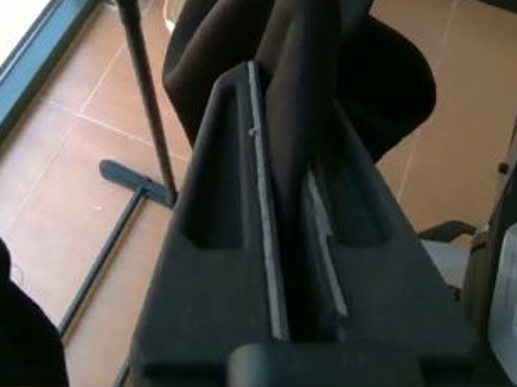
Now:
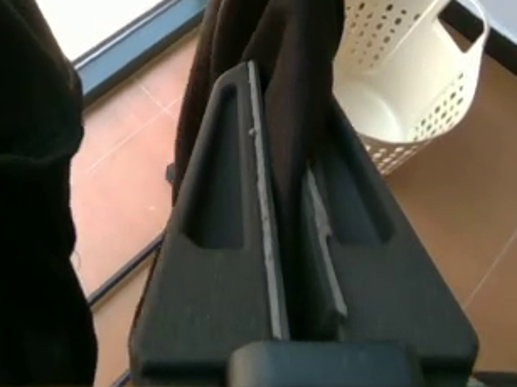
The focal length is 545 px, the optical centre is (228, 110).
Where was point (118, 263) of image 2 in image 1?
[84, 268]
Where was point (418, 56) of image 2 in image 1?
out of view
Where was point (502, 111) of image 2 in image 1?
[381, 4]
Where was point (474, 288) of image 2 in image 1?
[405, 166]
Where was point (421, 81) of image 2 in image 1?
hidden
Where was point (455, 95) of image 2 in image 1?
hidden
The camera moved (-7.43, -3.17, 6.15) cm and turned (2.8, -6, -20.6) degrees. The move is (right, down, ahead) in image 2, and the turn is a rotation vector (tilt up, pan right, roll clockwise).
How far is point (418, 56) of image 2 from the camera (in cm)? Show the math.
Match in image 1: out of view, so can't triangulate
Depth by eye ≈ 132.4 cm
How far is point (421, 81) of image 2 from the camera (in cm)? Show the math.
Match in image 1: hidden, so can't triangulate
Depth by eye ≈ 132.6 cm
